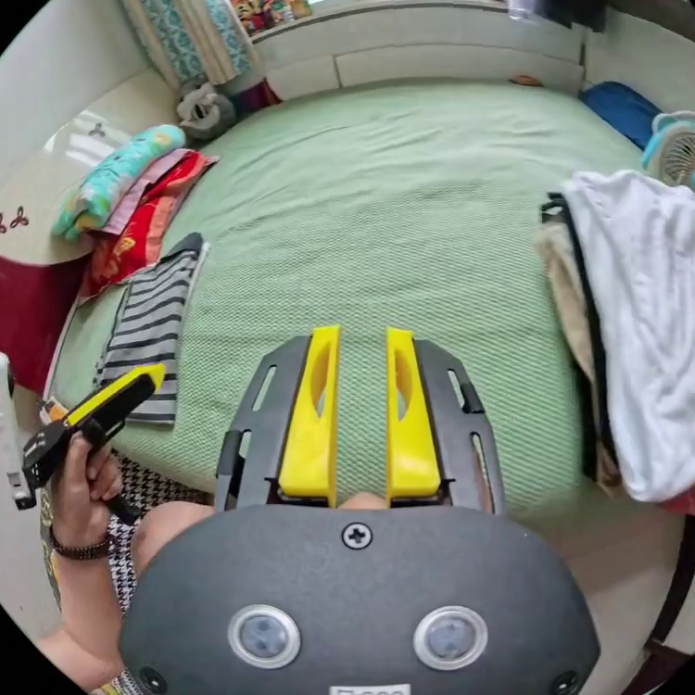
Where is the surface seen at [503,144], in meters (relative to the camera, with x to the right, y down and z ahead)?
(0.373, -0.497, 0.439)

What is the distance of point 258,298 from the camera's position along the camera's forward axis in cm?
41.1

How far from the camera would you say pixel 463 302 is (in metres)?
0.32

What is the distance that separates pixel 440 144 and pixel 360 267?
1.429 feet

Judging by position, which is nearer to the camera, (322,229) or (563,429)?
(563,429)

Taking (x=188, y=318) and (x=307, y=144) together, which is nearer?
(x=188, y=318)

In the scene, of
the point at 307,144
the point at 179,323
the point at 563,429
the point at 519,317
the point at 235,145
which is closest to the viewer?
the point at 563,429

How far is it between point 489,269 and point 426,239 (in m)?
0.11

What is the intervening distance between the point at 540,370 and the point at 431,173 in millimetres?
420

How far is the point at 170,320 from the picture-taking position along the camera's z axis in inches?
16.73

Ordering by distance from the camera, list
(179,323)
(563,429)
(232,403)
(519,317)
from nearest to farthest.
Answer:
(563,429)
(519,317)
(232,403)
(179,323)

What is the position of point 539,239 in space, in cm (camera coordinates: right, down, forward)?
(25.5, -14.3, 26.8)

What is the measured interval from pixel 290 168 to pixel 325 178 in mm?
154

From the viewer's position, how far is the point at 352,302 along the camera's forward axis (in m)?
0.36

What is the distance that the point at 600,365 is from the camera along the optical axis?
6.39 inches

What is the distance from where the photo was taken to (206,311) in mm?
430

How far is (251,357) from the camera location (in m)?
0.38

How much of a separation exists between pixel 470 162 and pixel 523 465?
22.13 inches

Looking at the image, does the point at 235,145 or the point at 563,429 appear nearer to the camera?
the point at 563,429

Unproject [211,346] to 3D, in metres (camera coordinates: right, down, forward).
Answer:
(-0.227, -0.001, 0.402)

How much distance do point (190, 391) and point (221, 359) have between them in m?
0.08

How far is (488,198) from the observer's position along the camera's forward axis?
14.63 inches

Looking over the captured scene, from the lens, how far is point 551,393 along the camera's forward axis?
0.789 feet
